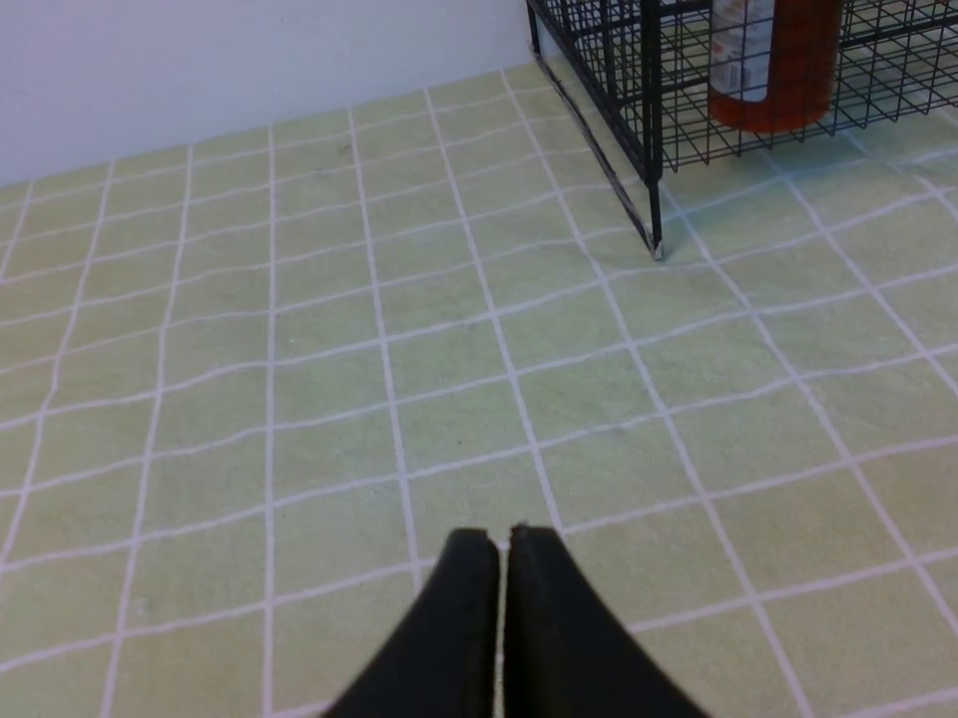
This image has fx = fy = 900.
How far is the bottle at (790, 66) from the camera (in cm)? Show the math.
Actual span: about 4.9 cm
Edge pixels: (711, 66), (835, 66)
Span in pixels = 835 - 711 = 124 px
Depth = focal length * actual span / span in pixels = 900 * 4.9 / 124 = 35.6 cm
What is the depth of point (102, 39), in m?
0.501
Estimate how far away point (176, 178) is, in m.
0.515
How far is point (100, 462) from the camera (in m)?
0.348
